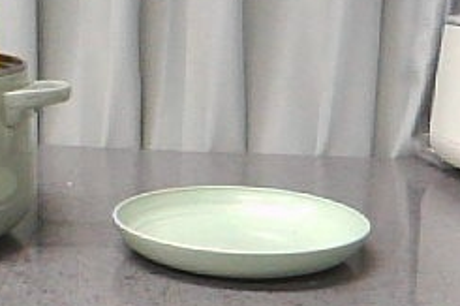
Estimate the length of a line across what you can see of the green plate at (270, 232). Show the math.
True span ≈ 18.7 cm
Opposite edges: (121, 232), (368, 232)
Apparent span = 368 - 121 = 247 px
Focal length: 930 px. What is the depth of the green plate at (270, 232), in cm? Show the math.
Depth = focal length · true span / apparent span = 930 · 18.7 / 247 = 70.4 cm
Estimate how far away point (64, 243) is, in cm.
72.6
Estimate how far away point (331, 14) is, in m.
1.091
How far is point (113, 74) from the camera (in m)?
1.101
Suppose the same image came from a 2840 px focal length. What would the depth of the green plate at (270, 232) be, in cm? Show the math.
Depth = focal length · true span / apparent span = 2840 · 18.7 / 247 = 215.0 cm
